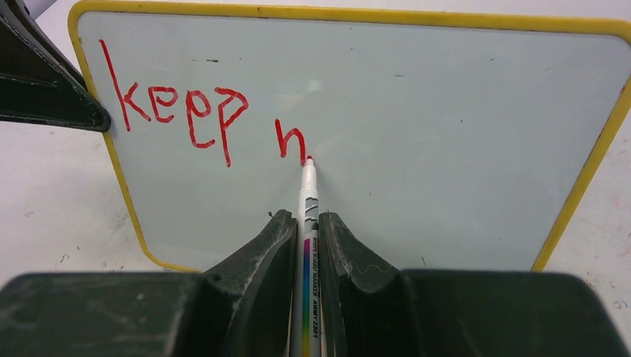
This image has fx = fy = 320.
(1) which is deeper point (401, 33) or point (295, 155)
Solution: point (295, 155)
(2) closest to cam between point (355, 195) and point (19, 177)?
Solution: point (355, 195)
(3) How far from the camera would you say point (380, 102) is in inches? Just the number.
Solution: 6.7
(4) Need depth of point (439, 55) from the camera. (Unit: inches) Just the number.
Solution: 5.9
